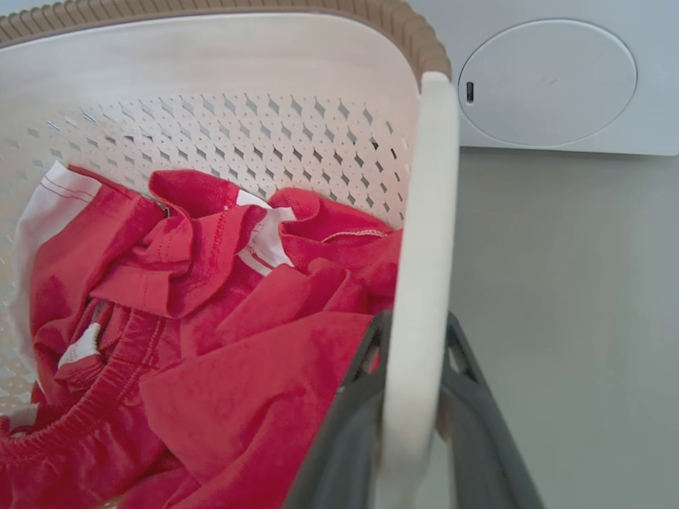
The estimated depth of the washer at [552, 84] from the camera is 22.7 cm.
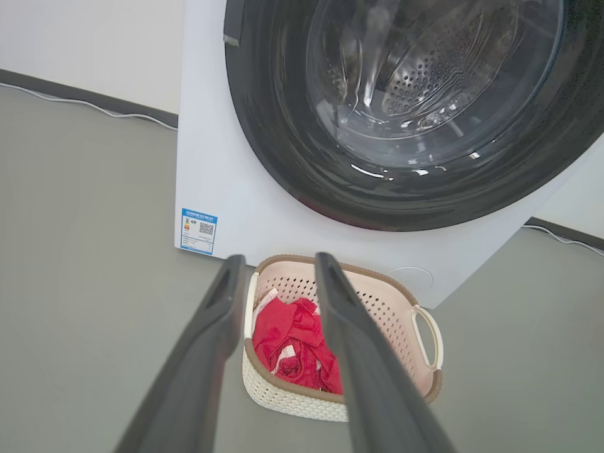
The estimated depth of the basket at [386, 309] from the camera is 61.9 cm.
